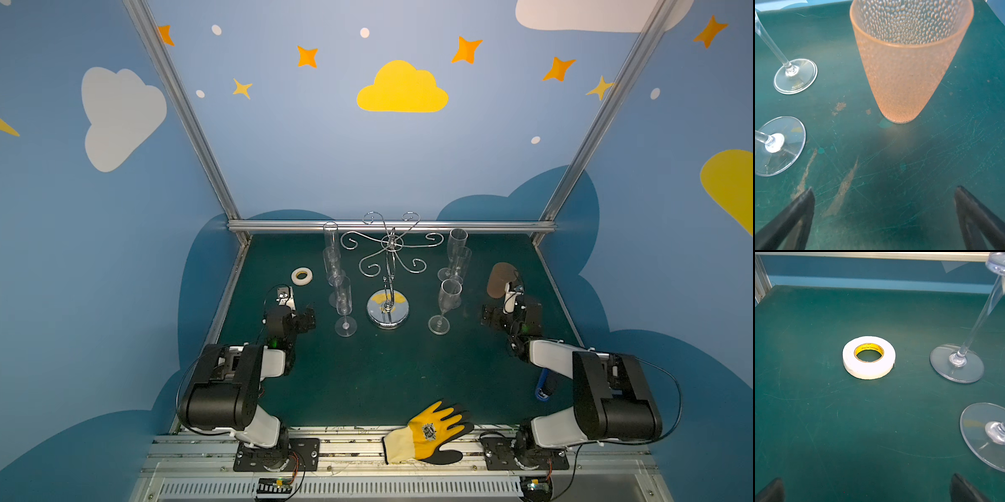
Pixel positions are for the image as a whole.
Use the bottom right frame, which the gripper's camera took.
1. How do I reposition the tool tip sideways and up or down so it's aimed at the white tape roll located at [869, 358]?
right: 0.9 cm, up: 1.8 cm
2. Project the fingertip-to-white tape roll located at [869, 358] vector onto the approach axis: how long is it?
about 16.9 cm
